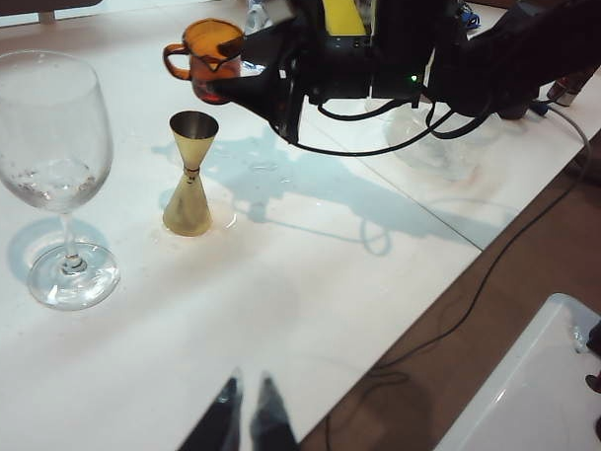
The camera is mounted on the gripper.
Operator: Gripper-to-cup seen at <207, 57> alignment offset, please.
a) left 75 mm, then up 4 mm
b) right 75 mm, then up 4 mm
Robot: a
Operator: I need to line up with the jigger seen at <191, 180>. How far sideways?
a) right 94 mm
b) left 94 mm
Robot: b
Operator: How far away along the pointing direction is the cup seen at <207, 57> from the gripper fingertips?
a) 377 mm
b) 207 mm
Robot: a
